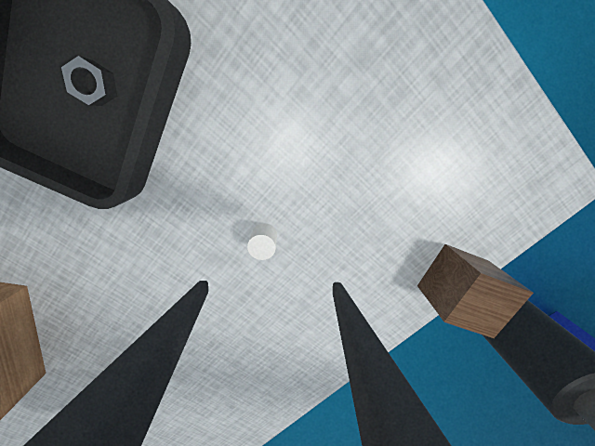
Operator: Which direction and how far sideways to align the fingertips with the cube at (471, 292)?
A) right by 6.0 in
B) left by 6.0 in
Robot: A
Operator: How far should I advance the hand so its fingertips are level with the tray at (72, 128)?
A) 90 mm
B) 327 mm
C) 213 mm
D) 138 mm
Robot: A
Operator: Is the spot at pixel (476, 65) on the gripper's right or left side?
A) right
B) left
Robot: A
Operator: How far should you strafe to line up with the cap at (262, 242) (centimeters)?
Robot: Left by 1.3 cm
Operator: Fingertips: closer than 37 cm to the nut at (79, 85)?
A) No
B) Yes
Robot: B
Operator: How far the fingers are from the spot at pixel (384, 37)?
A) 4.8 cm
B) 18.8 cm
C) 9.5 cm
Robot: B
